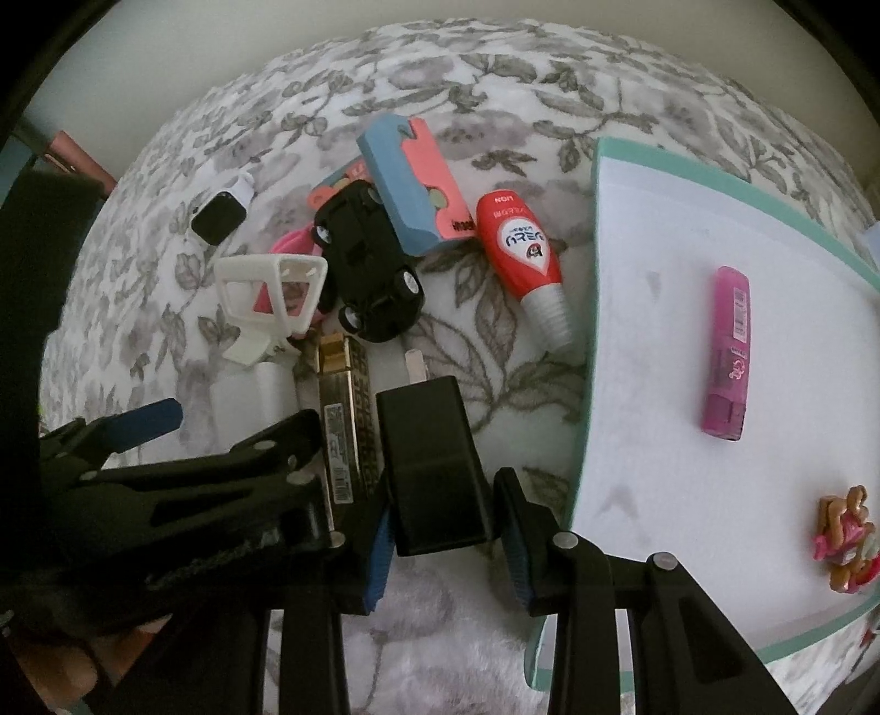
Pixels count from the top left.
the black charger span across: 0.029 meters.
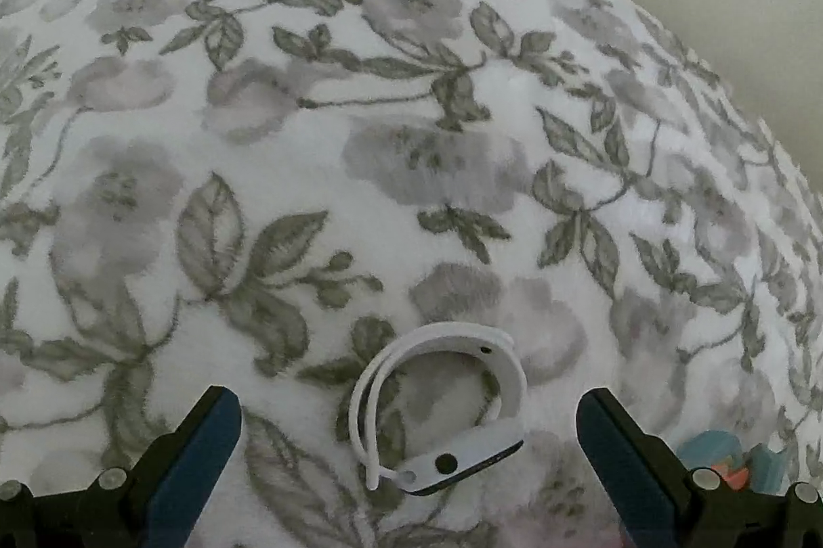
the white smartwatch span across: 0.058 meters.
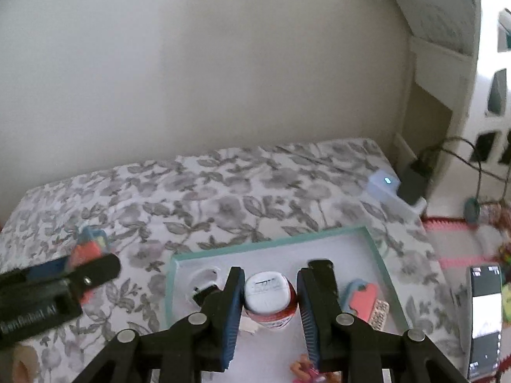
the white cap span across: 0.021 meters.
